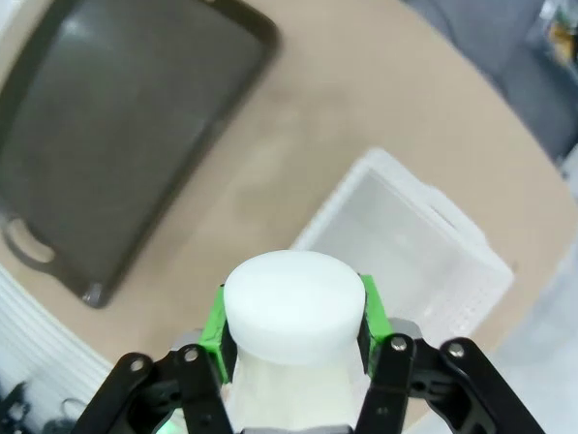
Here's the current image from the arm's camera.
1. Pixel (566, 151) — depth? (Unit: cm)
From the lens, pixel (566, 151) is about 125.9cm away.
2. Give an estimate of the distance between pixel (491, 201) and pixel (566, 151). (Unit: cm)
Pixel (491, 201) and pixel (566, 151) sit about 140.3cm from each other.
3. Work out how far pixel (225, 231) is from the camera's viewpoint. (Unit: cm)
Measured from the camera, pixel (225, 231) is 38.6cm away.
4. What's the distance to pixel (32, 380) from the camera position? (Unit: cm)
From the lens, pixel (32, 380) is about 58.8cm away.
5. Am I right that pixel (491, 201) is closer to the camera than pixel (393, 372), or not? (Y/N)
N
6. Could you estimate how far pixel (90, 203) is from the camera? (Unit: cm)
The photo places pixel (90, 203) at a depth of 37.1cm.
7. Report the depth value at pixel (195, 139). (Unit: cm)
From where the picture was taken, pixel (195, 139) is about 35.9cm away.
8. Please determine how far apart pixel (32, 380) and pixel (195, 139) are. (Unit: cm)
In the real scene, pixel (32, 380) and pixel (195, 139) are separated by 70.8cm, point to point.
